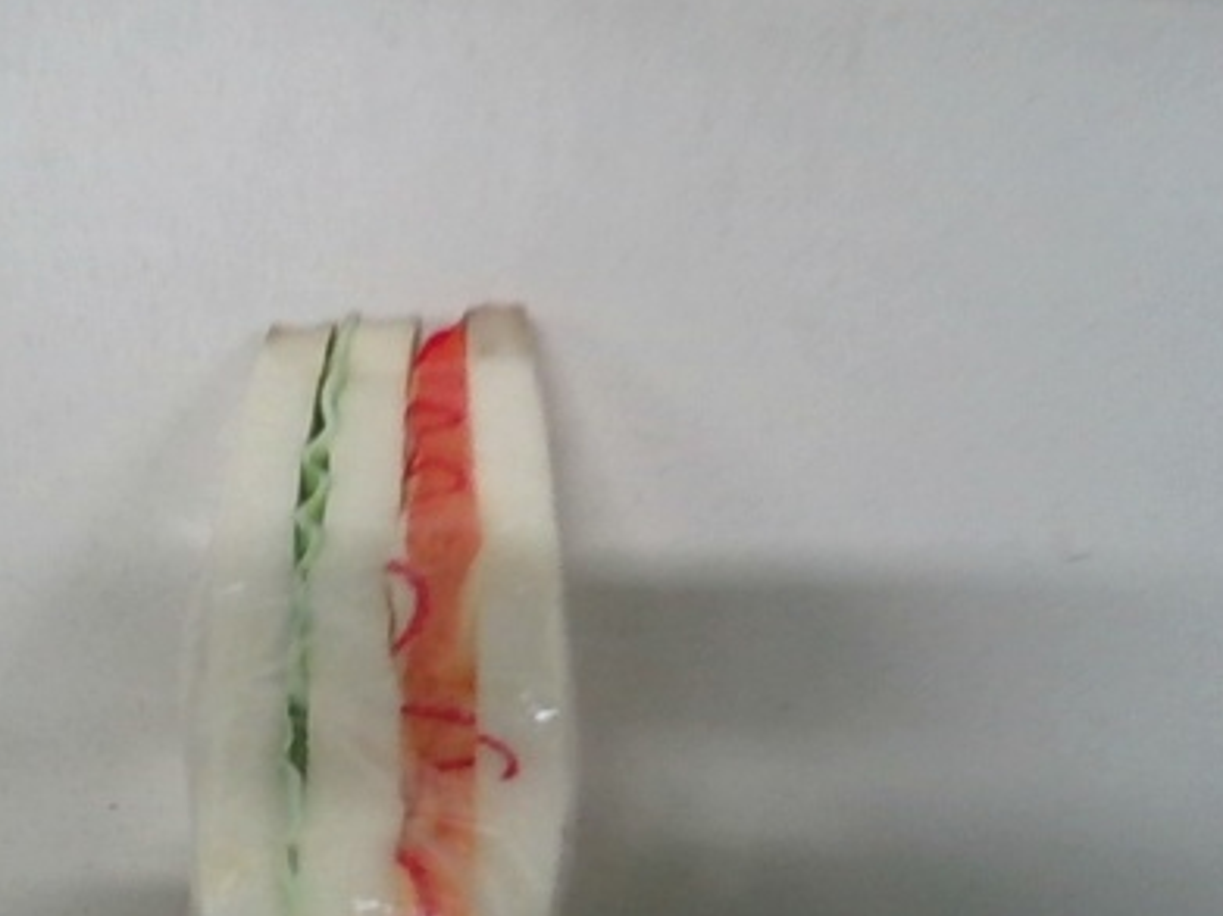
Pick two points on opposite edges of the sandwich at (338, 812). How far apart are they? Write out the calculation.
Real size: about 4.8 cm
Edges: (195, 812), (573, 812)
Size in the image = 573 - 195 = 378 px
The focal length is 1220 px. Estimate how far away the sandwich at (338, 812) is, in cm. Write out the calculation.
Distance = focal length * real size / size in the image = 1220 * 4.8 / 378 = 15.5 cm
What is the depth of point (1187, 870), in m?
0.234
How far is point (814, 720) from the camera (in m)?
0.226
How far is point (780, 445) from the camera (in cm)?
21.7
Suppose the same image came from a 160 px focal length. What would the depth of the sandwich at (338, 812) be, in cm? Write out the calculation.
Distance = focal length * real size / size in the image = 160 * 4.8 / 378 = 2.0 cm
